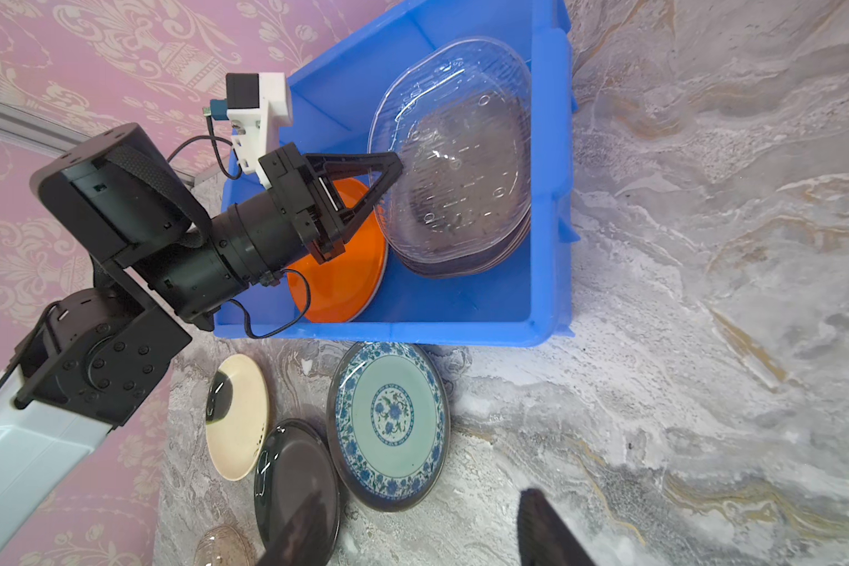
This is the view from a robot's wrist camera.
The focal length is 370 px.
[request] Work out whether, in its camera frame, the gripper shifts up or down to point straight at the blue plastic bin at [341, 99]. Answer in a sentence.
[reply] As shown by the wrist cam, the gripper reaches the blue plastic bin in aim by moving up.
[request] Would the tool's pointing direction hit within 0.047 m of the orange plate at [345, 281]? Answer yes or no.
[reply] no
[request] How far does the arm still need to advance before the fingertips are even with the orange plate at [345, 281] in meters? Answer in a sentence.
[reply] Along where the gripper points, the separation between its tips and the orange plate at [345, 281] is 0.307 m.
[request] How far past the fingertips, in the pointing direction, is the blue plastic bin in meters? Answer in a sentence.
[reply] The gripper's remaining advance to be level with the blue plastic bin is 0.365 m.
[request] How far away along the pointing direction is the black plate at [293, 469] from the gripper fingertips in meters? Answer in a sentence.
[reply] The remaining forward travel before the fingers are even with the black plate at [293, 469] is 0.239 m.
[request] How far ahead, along the approach direction, is the teal-patterned plate at [390, 420] from the gripper fingers in meters? Answer in a sentence.
[reply] Only counting the approach direction, the teal-patterned plate at [390, 420] is forward of the fingertip plane by 0.215 m.
[request] Am I to the right of the black plate at [293, 469], meaning I should slide left? Answer yes or no.
[reply] yes
